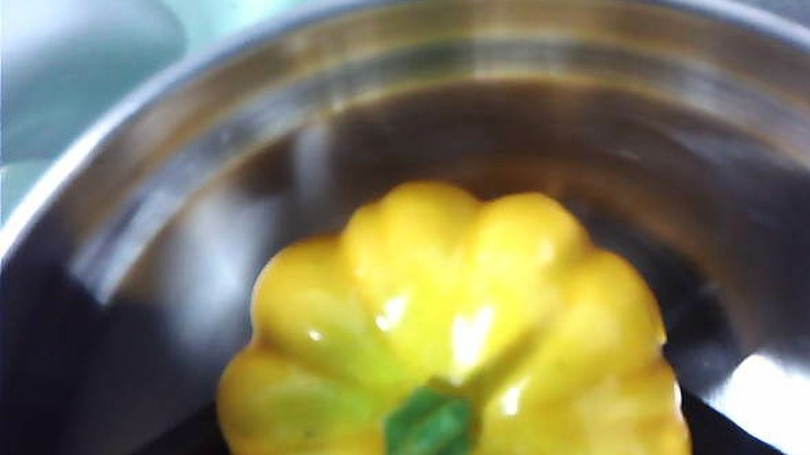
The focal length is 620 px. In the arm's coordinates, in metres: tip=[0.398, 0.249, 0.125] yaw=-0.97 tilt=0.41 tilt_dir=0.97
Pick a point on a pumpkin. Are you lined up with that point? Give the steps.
Pumpkin: at (454, 407)
Going straight down, the gripper lands at: (455, 402)
Gap right in the image ≈ 0.005 m
Gap up in the image ≈ 0.010 m
Image right, in the arm's axes = (cos(yaw), sin(yaw)) = (cos(-0.97), sin(-0.97)) = (0.565, -0.825)
Image up, in the arm's axes = (-sin(yaw), cos(yaw)) = (0.825, 0.565)
Move = gap right × image right + gap up × image up = 0.005 × (0.565, -0.825) + 0.010 × (0.825, 0.565) = (0.011, 0.002) m
Target = tip + move = (0.398, 0.249) + (0.011, 0.002) = (0.409, 0.251) m
Distance to move = √(0.011² + 0.002²) = 0.011 m
Lined up (within 0.02 m)? 0.011 < 0.02, so yes
